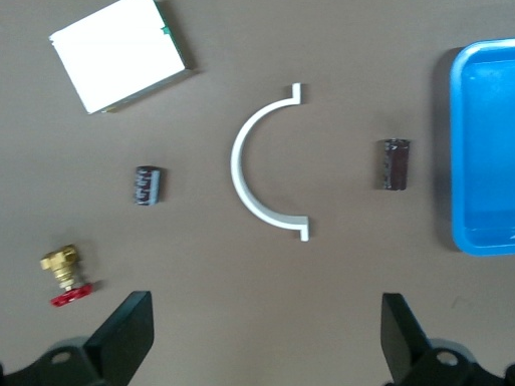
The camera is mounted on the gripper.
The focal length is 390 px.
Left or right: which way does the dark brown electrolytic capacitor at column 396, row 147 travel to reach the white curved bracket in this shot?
left
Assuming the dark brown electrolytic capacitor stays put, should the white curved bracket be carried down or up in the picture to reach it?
up
